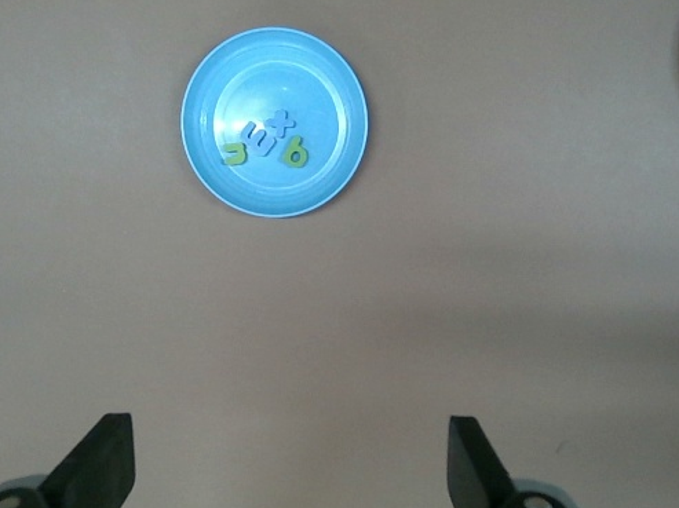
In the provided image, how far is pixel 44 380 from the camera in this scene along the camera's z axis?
62.3 centimetres

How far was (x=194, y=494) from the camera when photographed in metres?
0.65

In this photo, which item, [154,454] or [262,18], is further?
[154,454]

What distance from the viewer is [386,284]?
620mm

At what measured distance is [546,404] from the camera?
0.65m

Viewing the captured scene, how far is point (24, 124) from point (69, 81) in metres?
0.07

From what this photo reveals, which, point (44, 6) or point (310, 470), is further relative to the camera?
point (310, 470)

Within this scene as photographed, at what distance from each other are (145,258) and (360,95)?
302 mm

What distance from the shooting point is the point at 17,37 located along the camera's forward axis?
0.56m

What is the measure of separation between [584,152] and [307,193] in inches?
12.42

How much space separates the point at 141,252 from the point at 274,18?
0.30 m

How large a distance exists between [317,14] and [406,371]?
0.42m

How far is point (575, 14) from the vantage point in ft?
1.91

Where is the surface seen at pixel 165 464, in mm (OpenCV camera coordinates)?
(-211, 256, 644)

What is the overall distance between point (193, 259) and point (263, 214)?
10.1 centimetres

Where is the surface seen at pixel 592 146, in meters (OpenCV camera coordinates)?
(0.285, -0.121, 0.604)

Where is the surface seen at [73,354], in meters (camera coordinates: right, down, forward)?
(-0.314, 0.119, 0.620)

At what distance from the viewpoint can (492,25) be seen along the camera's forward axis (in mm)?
581

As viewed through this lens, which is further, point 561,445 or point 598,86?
point 561,445

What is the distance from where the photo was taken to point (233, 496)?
0.65 meters

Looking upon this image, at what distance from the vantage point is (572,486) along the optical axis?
666 millimetres
